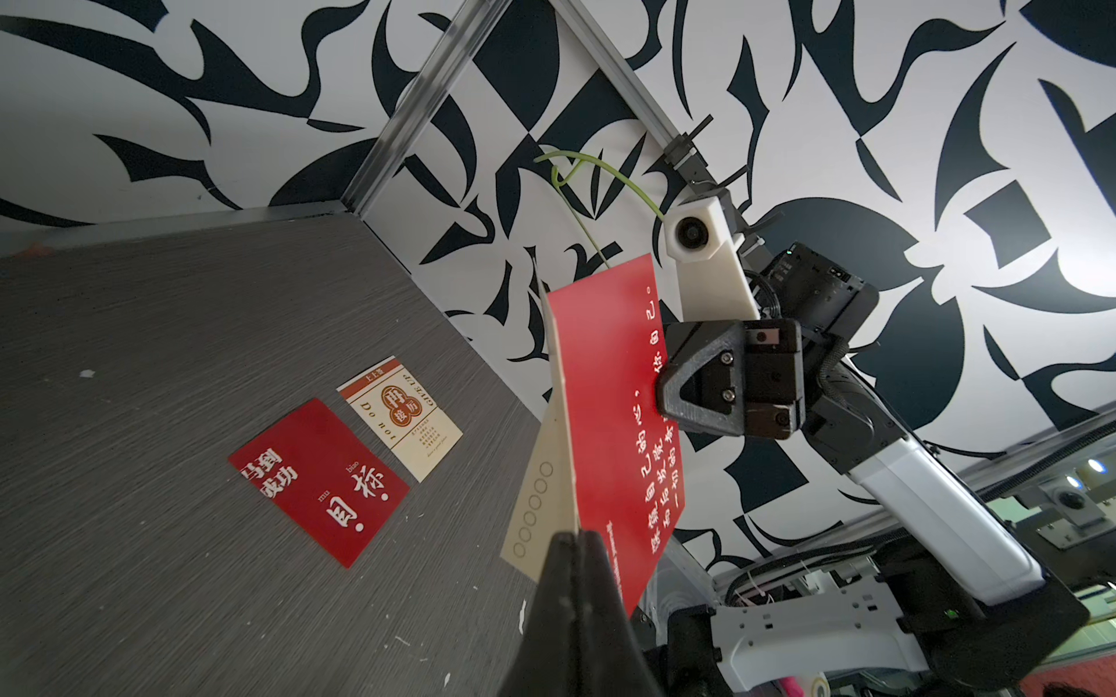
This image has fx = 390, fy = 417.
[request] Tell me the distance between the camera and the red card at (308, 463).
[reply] 38.9 centimetres.
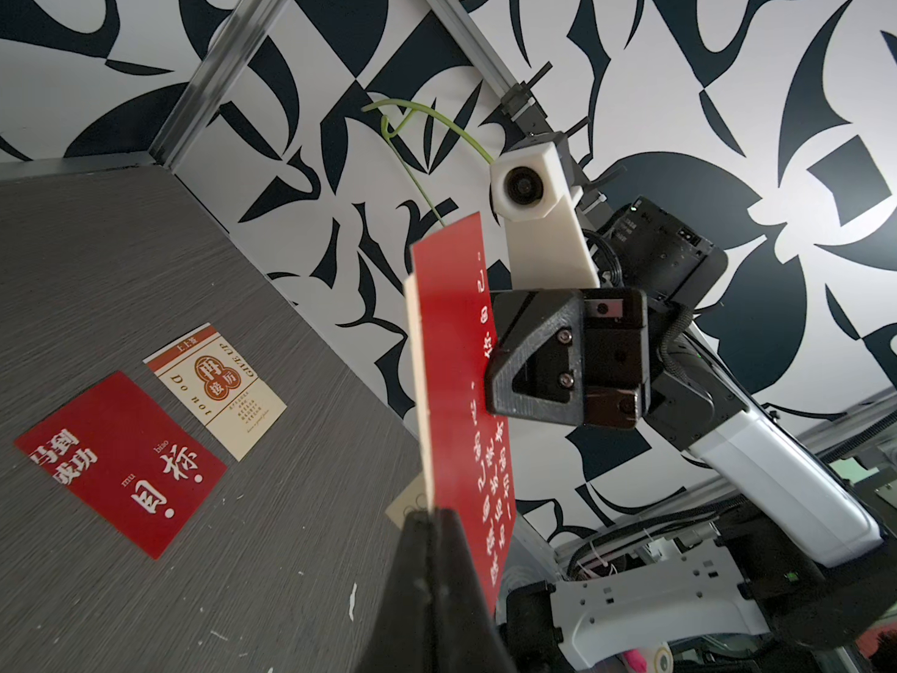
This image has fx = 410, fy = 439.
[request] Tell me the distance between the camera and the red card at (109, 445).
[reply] 36.7 centimetres.
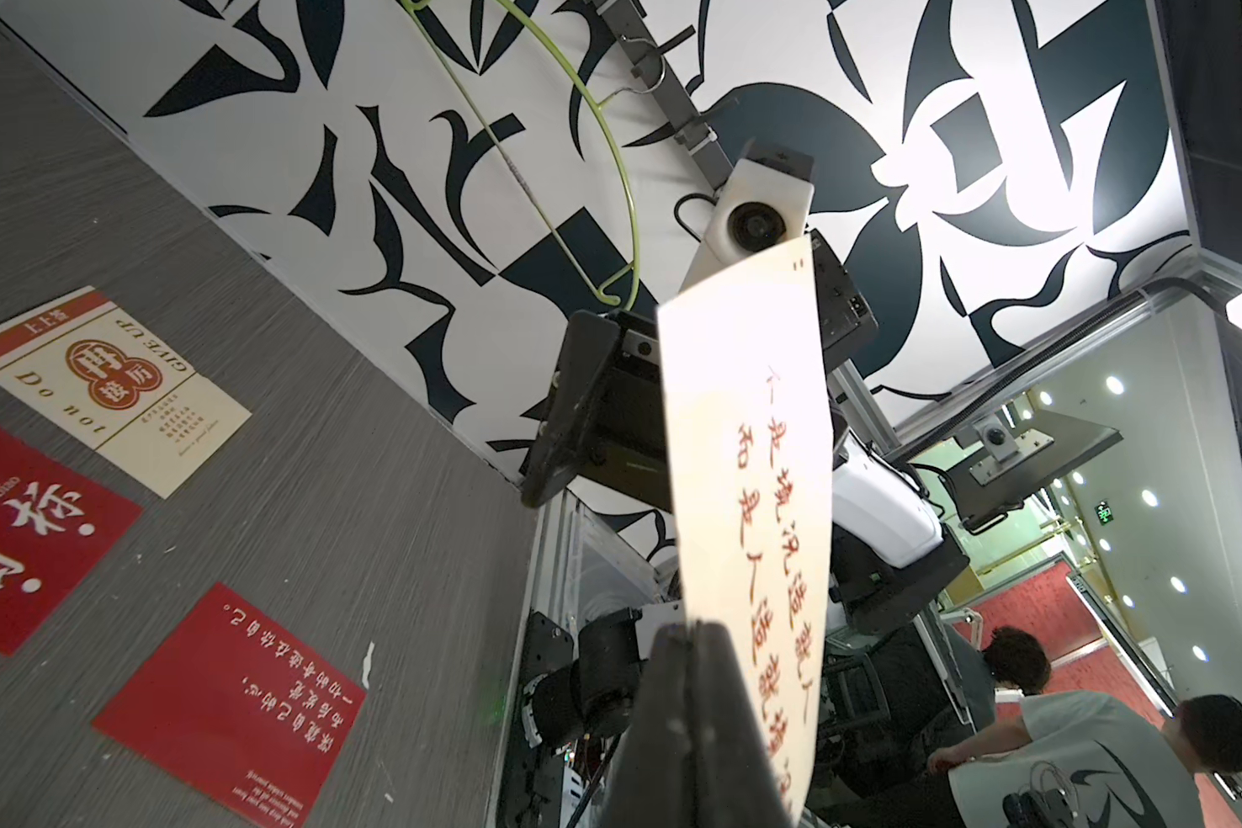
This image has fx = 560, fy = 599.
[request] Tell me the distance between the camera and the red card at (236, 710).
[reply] 38.1 centimetres.
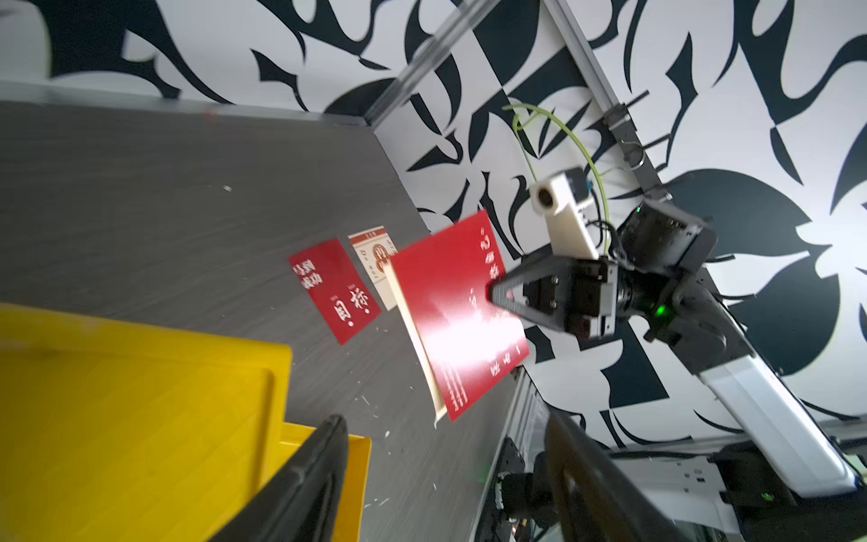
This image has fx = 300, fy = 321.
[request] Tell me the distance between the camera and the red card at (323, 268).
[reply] 47.5 centimetres.
